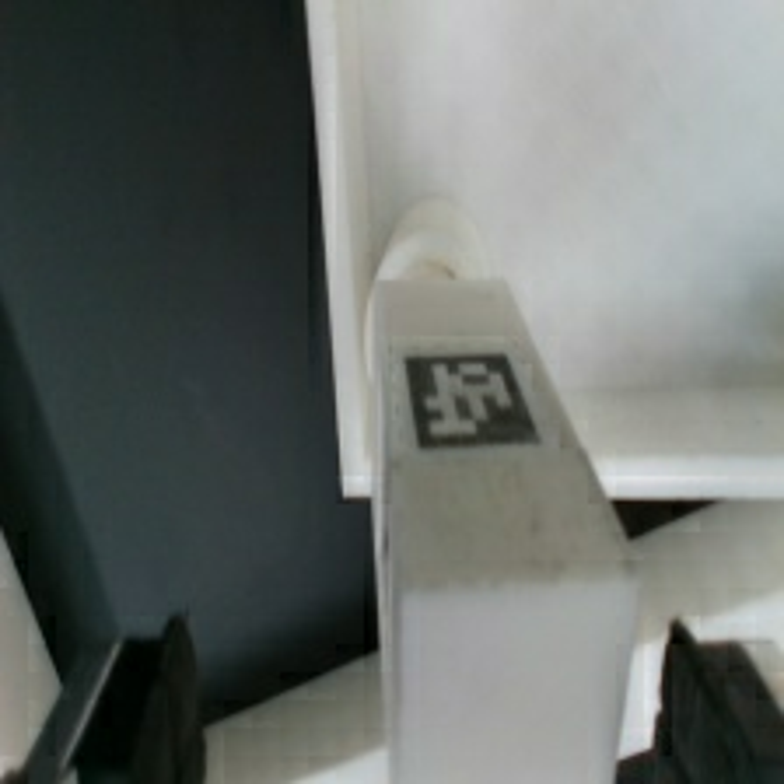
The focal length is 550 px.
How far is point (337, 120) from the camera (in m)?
0.138
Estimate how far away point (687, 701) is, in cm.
7.7
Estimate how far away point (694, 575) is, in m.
0.158
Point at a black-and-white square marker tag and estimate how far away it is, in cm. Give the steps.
Position in the image: (456, 400)
Endpoints: (412, 403), (520, 399)
Apparent span = sqrt((520 - 412)^2 + (403 - 399)^2) = 108 px
Actual span: about 2.0 cm
Depth = focal length * actual span / apparent span = 550 * 2.0 / 108 = 10.2 cm
